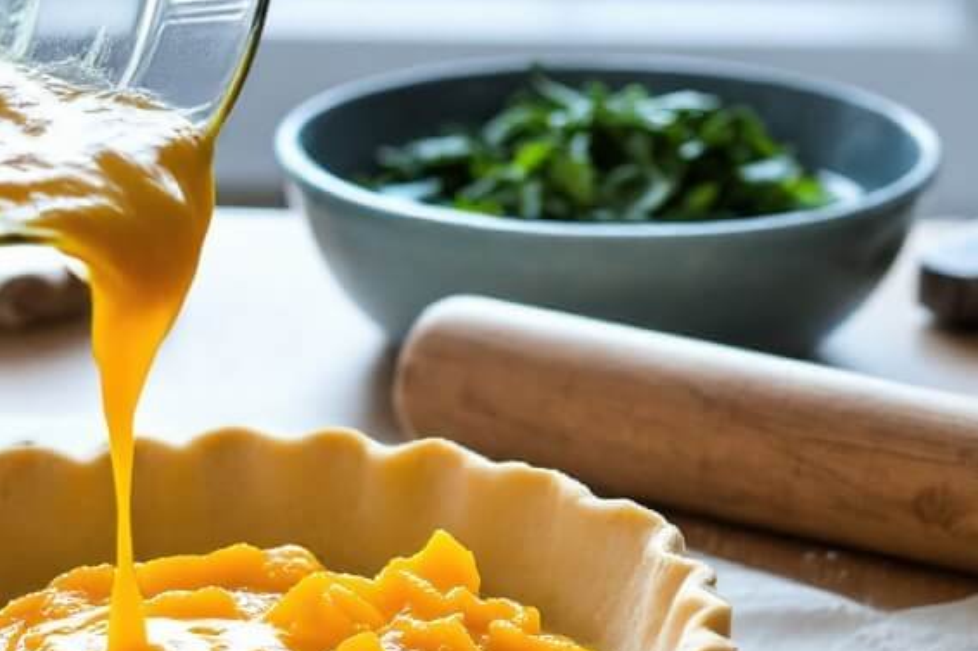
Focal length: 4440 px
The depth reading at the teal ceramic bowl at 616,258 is 4.1 ft.
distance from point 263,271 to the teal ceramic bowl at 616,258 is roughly 0.7 ft
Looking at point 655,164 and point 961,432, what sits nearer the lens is point 961,432.
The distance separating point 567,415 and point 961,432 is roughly 0.4 ft.
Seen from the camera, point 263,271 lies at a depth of 4.8 ft.
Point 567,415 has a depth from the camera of 3.9 ft.
